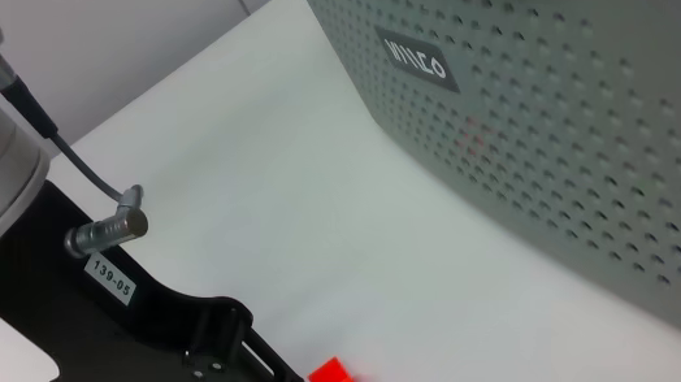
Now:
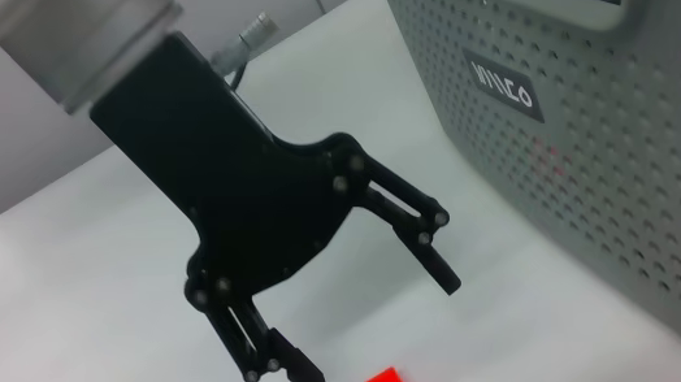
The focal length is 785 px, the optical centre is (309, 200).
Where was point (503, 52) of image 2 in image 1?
[412, 24]
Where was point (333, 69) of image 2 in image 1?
[260, 68]
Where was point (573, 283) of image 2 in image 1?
[508, 255]
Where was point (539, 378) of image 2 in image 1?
[482, 353]
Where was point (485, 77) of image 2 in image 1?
[399, 53]
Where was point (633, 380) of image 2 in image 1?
[573, 344]
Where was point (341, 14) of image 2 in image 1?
[265, 14]
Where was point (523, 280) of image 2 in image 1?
[459, 257]
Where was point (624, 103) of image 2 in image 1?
[530, 60]
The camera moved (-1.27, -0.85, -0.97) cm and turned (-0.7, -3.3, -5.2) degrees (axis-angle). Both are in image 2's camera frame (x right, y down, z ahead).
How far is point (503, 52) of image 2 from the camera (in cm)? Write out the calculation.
In image 1: (412, 24)
Lens distortion: small
Corrected for the turn = (412, 24) rotated by (0.7, 3.3, 5.2) degrees = (475, 24)
Parallax in x = 475 - 503 = -28 px
Pixels from centre = 475 - 309 = 166 px
Depth = (focal length * move right - pixels from centre * move ahead) / parallax = (785 * (-1.27) - 166 * (-0.97)) / (-28) = (-996.95 - (-161.02)) / (-28) = -835.93 / (-28) = 29.9 cm
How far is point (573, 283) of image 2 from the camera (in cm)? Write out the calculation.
In image 1: (508, 255)
Lens distortion: small
Corrected for the turn = (508, 255) rotated by (0.7, 3.3, 5.2) degrees = (551, 266)
Parallax in x = 551 - 573 = -22 px
Pixels from centre = 551 - 309 = 242 px
Depth = (focal length * move right - pixels from centre * move ahead) / parallax = (785 * (-1.27) - 242 * (-0.97)) / (-22) = (-996.95 - (-234.74)) / (-22) = -762.21 / (-22) = 34.6 cm
